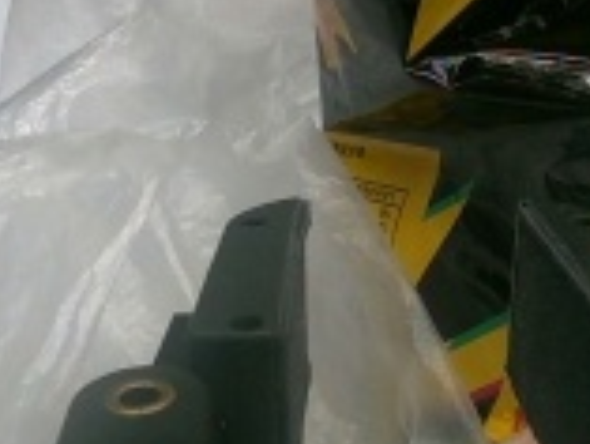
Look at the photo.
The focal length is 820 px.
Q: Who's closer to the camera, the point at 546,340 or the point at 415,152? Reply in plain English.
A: When the point at 546,340 and the point at 415,152 are compared by distance to the camera, the closer is the point at 546,340.
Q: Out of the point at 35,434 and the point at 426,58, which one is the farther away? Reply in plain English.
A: When the point at 35,434 and the point at 426,58 are compared by camera distance, the farther is the point at 35,434.
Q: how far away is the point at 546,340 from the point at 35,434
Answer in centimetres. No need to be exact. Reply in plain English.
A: In the real scene, the point at 35,434 and the point at 546,340 are separated by 14 cm, point to point.
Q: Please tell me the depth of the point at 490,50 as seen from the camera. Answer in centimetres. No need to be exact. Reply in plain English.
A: The estimated depth of the point at 490,50 from the camera is 14 cm.
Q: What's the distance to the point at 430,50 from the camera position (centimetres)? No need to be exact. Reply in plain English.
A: The range from the camera to the point at 430,50 is 14 cm.
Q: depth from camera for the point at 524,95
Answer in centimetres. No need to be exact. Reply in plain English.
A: The depth of the point at 524,95 is 14 cm.
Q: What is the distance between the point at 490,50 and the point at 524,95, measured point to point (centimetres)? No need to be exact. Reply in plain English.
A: The distance separating the point at 490,50 and the point at 524,95 is roughly 1 cm.
